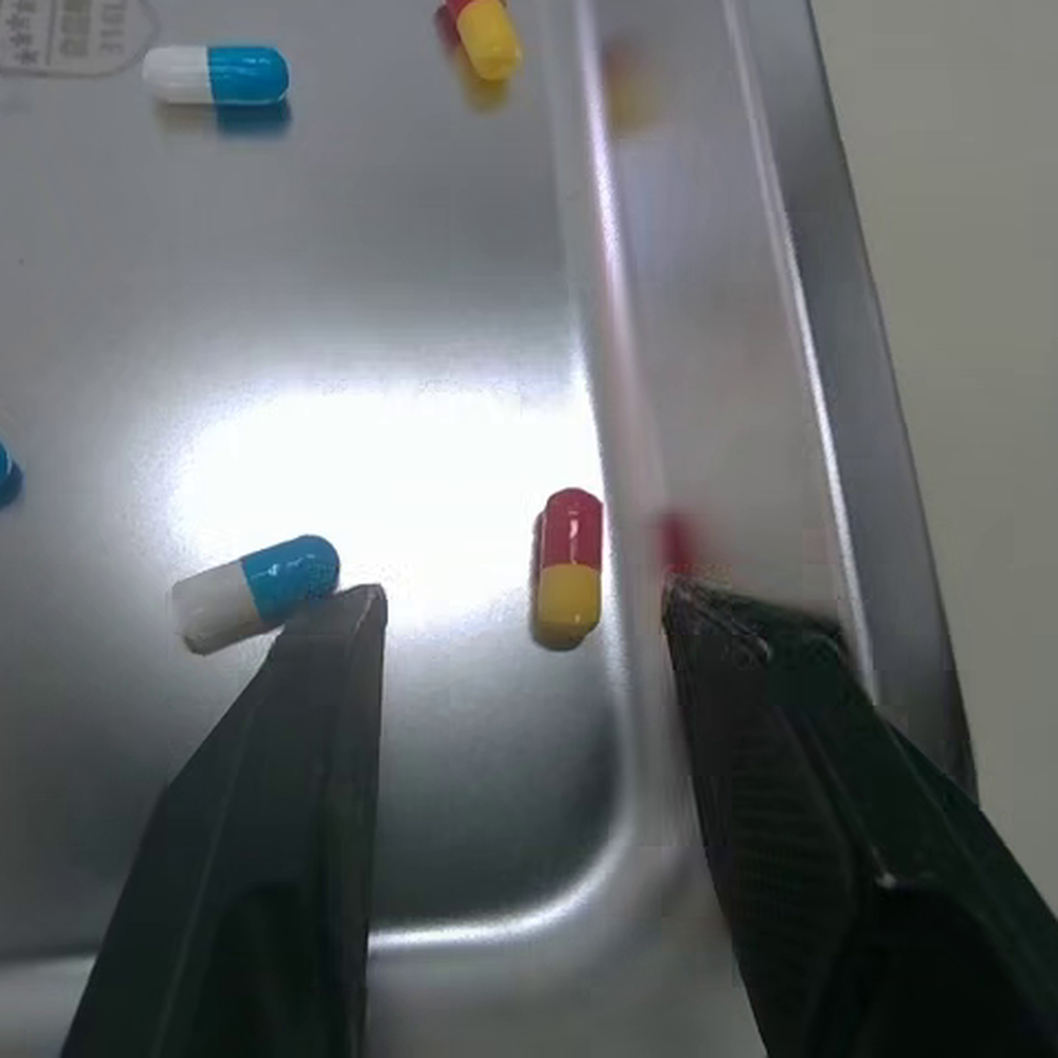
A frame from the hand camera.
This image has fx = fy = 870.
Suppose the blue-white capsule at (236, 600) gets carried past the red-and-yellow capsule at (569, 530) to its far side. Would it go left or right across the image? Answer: Right
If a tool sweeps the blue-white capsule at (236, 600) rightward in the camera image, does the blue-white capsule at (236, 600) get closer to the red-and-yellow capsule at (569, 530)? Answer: Yes
